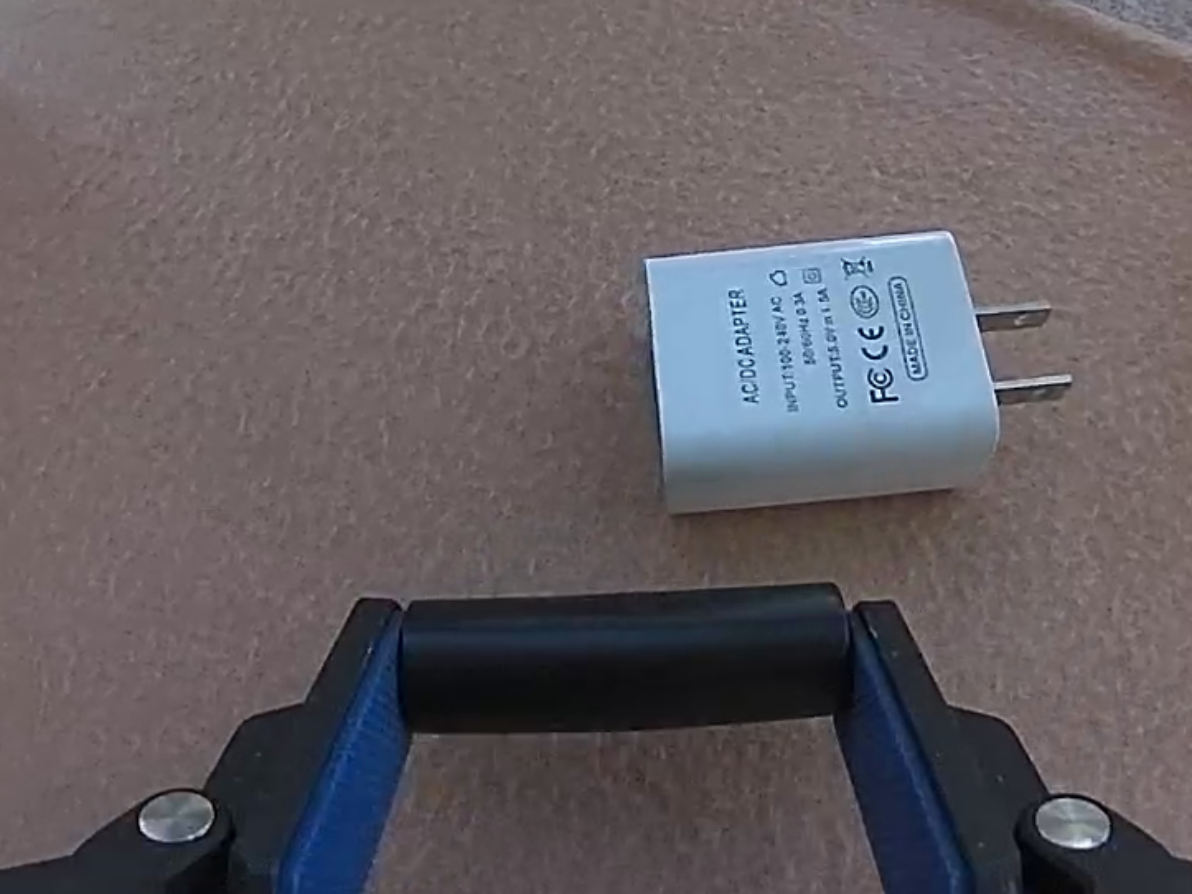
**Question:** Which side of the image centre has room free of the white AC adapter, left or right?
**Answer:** Left.

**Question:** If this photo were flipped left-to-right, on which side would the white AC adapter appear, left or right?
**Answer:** Left.

